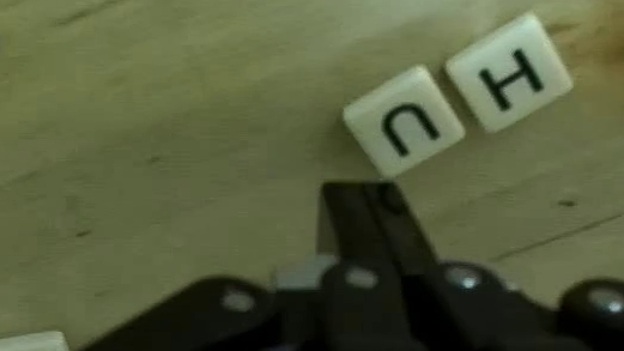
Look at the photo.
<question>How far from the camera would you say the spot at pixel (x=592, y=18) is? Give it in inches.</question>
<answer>About 6.9in</answer>
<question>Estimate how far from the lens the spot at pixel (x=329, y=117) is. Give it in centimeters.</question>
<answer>About 18.0cm</answer>
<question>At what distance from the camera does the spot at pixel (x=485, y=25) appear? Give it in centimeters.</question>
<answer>About 17.2cm</answer>
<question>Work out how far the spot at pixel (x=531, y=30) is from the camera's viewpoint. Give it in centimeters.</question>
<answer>About 17.1cm</answer>
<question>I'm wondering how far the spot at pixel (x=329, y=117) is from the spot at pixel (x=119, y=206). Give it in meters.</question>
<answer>About 0.049m</answer>
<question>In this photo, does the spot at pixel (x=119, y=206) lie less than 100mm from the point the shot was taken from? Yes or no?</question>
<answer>No</answer>
